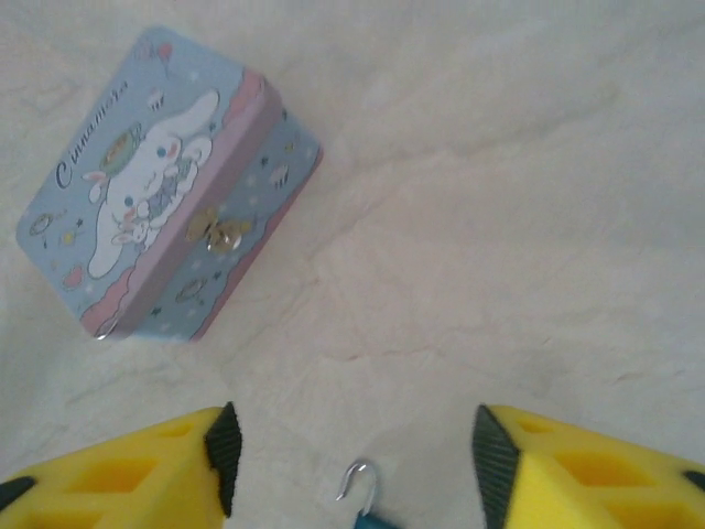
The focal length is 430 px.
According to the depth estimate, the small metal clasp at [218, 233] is 25.6 centimeters from the camera.
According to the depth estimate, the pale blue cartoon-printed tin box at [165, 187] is 24.4 centimeters from the camera.
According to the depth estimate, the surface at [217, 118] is 24.1 centimeters from the camera.
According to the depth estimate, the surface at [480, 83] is 26.6 centimeters from the camera.
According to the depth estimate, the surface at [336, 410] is 25.3 centimeters from the camera.
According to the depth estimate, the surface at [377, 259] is 26.6 centimeters from the camera.
